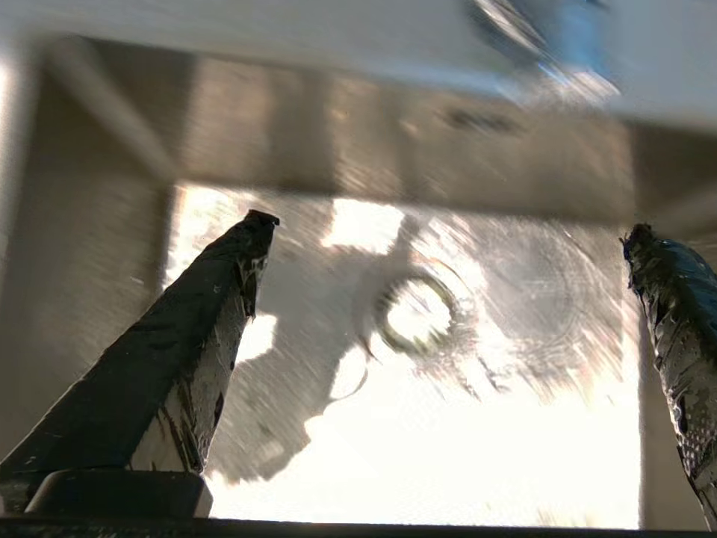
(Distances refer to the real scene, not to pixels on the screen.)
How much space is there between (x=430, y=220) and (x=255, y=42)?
9.91 inches

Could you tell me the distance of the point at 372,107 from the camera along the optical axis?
0.304 meters

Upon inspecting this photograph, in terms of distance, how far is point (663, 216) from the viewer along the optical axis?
16.86 inches

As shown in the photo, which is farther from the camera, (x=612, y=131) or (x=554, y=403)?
(x=554, y=403)

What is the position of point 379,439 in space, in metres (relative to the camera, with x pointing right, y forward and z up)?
(0.020, 0.442, -0.156)

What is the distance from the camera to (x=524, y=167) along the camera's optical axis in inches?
14.52

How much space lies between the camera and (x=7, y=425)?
0.856 ft

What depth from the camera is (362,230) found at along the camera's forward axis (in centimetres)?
46.8

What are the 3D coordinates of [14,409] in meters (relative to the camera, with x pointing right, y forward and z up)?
(-0.178, 0.265, -0.073)

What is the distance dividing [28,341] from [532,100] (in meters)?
0.312

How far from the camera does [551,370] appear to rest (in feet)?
1.511

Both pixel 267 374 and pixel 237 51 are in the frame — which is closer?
pixel 237 51

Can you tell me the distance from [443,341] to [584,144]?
219 mm

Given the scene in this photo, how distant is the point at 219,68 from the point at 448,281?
0.920 feet

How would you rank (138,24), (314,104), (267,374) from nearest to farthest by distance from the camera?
(138,24)
(314,104)
(267,374)

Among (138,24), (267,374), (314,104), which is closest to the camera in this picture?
(138,24)

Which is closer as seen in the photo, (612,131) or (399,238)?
(612,131)

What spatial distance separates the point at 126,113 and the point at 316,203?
178 millimetres

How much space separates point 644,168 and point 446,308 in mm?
207

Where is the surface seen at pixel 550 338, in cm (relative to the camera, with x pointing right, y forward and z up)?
(18.9, 46.6, -6.9)

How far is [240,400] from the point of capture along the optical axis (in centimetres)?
43.9

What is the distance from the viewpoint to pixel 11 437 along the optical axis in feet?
0.871

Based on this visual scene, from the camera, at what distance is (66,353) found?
0.312m
